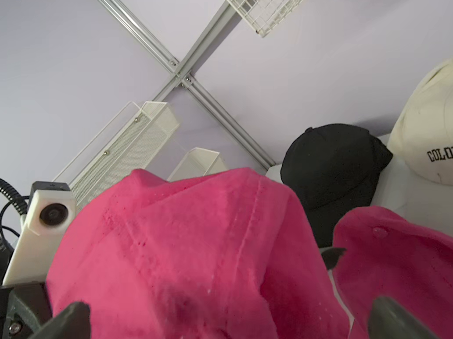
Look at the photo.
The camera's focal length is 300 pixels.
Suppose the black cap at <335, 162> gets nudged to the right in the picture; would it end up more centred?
no
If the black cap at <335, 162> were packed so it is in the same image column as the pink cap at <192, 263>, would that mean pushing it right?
no
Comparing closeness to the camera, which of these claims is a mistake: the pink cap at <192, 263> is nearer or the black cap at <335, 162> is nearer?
the black cap is nearer
